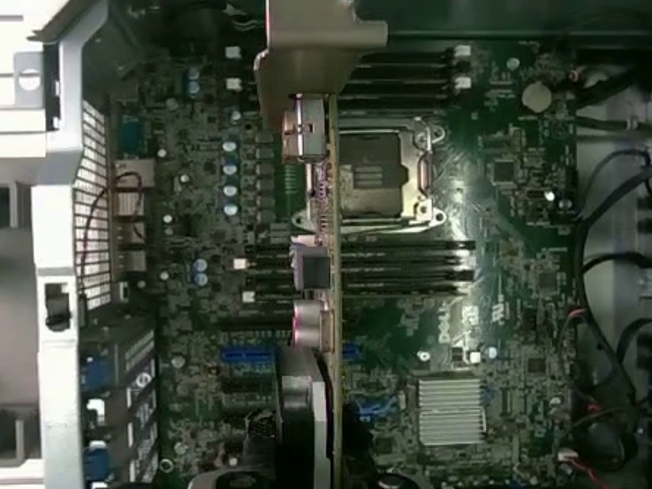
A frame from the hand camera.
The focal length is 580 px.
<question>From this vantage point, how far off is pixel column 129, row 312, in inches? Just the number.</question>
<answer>13.5</answer>
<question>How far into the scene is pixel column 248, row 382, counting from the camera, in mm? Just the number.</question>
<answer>381</answer>
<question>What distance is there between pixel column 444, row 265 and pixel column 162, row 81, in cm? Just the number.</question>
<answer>22.3</answer>
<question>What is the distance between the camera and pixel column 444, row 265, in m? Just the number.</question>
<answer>0.394</answer>
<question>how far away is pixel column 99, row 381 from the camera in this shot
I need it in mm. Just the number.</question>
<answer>262</answer>
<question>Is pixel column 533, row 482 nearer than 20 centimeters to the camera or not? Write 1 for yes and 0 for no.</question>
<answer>0</answer>
